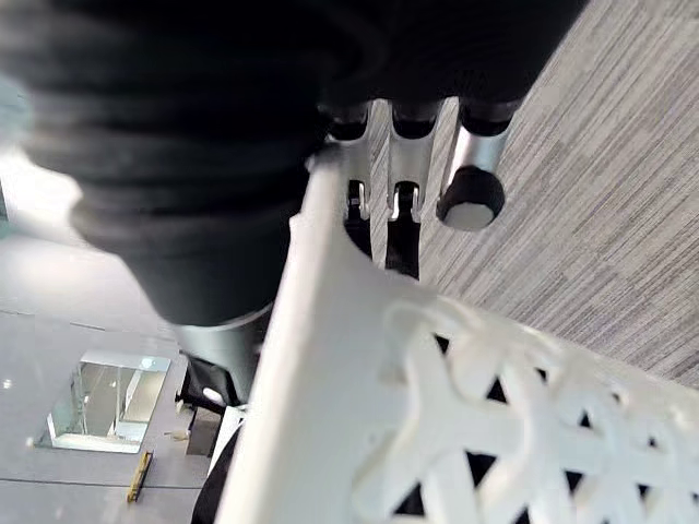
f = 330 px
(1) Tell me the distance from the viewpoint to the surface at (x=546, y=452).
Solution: ~5.3 centimetres.
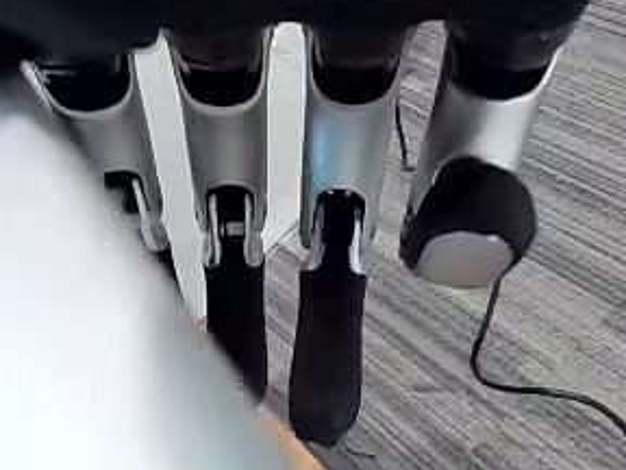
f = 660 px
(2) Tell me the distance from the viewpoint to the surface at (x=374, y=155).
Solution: ~12.9 centimetres.
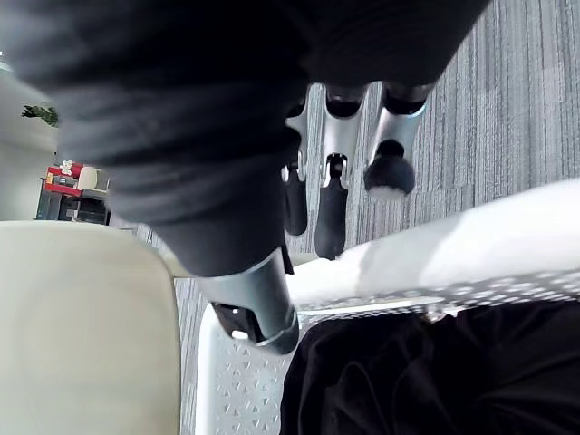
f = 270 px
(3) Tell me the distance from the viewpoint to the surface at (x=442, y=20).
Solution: ~6.0 centimetres.
